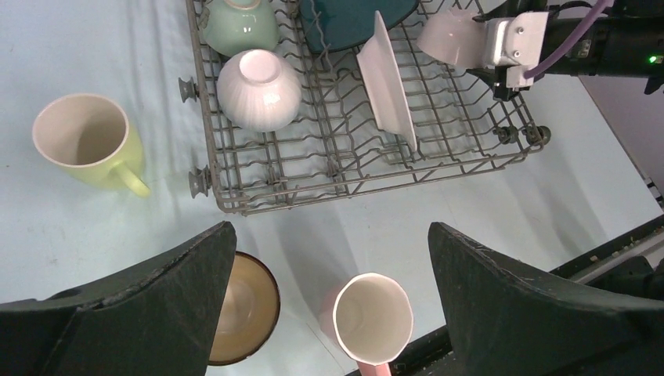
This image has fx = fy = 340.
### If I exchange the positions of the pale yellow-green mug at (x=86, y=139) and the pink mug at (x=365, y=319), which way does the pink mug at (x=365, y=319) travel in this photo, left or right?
left

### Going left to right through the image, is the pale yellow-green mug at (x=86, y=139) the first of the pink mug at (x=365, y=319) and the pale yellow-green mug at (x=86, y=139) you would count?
yes

